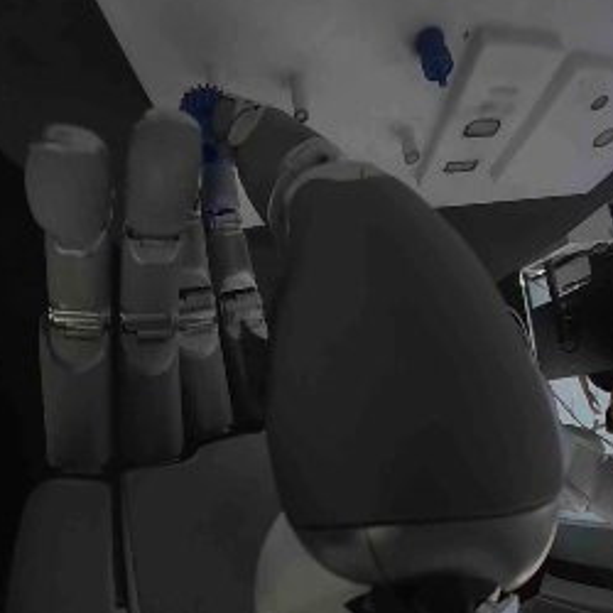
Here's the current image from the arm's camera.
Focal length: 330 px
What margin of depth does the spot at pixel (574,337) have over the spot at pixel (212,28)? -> 1.193 metres
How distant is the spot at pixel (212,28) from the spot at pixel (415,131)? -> 0.128 metres
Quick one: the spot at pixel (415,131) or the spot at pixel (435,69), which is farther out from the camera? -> the spot at pixel (415,131)
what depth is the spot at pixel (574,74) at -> 0.126 metres
